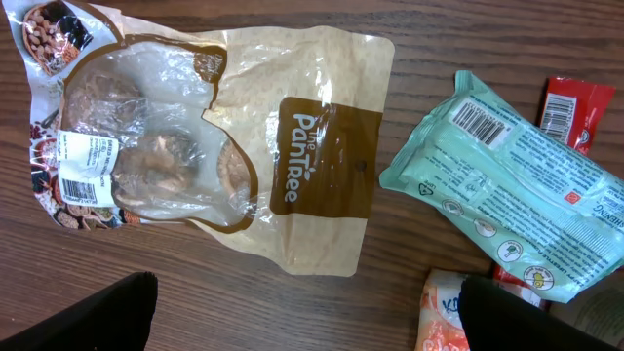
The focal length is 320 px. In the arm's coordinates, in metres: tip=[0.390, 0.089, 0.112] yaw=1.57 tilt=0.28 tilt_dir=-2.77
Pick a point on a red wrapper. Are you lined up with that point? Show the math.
Red wrapper: at (577, 98)
Where the gripper would land: (327, 202)
Gap right in the image ≈ 0.141 m
Gap up in the image ≈ 0.063 m
Image right, in the arm's axes = (cos(yaw), sin(yaw)) = (cos(1.57), sin(1.57)) = (0.001, 1.000)
Image up, in the arm's axes = (-sin(yaw), cos(yaw)) = (-1.000, 0.001)
Move = gap right × image right + gap up × image up = 0.141 × (0.001, 1.000) + 0.063 × (-1.000, 0.001) = (-0.063, 0.141) m
Target = tip + move = (0.390, 0.089) + (-0.063, 0.141) = (0.327, 0.230) m
Distance to move = √((-0.063)² + 0.141²) = 0.154 m
Lined up (within 0.02 m)? 0.154 ≥ 0.02, so no
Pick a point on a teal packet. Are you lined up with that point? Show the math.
Teal packet: at (527, 196)
Where the gripper would land: (327, 202)
Gap right in the image ≈ 0.107 m
Gap up in the image ≈ 0.011 m
Image right, in the arm's axes = (cos(yaw), sin(yaw)) = (cos(1.57), sin(1.57)) = (0.001, 1.000)
Image up, in the arm's axes = (-sin(yaw), cos(yaw)) = (-1.000, 0.001)
Move = gap right × image right + gap up × image up = 0.107 × (0.001, 1.000) + 0.011 × (-1.000, 0.001) = (-0.011, 0.107) m
Target = tip + move = (0.390, 0.089) + (-0.011, 0.107) = (0.379, 0.196) m
Distance to move = √((-0.011)² + 0.107²) = 0.108 m
Lined up (within 0.02 m)? 0.108 ≥ 0.02, so no
